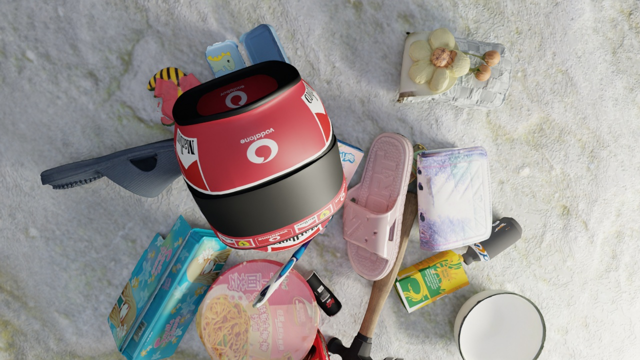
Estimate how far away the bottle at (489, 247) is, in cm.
78.7
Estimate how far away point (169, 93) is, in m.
0.684
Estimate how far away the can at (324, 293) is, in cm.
77.4
